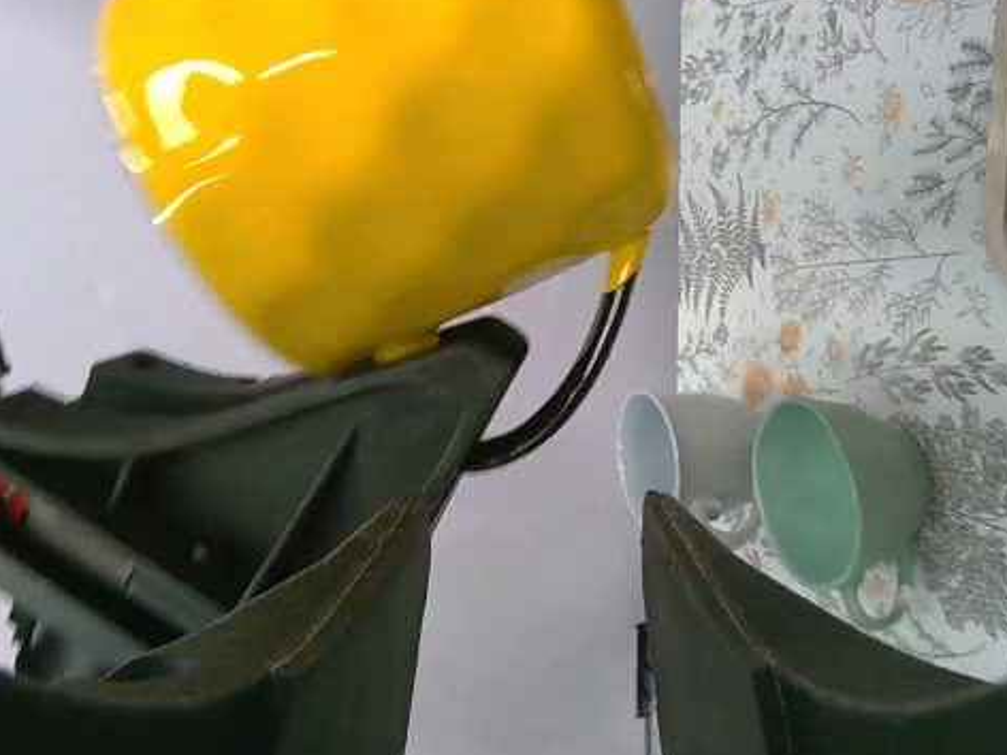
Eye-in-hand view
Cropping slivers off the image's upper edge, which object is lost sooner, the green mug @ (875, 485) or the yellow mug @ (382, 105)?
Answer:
The yellow mug.
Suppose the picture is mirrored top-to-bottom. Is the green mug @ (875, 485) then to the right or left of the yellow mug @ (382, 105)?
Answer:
Right.
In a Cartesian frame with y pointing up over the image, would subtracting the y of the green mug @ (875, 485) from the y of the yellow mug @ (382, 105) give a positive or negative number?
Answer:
Positive.
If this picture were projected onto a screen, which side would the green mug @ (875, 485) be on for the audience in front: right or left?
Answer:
Right.
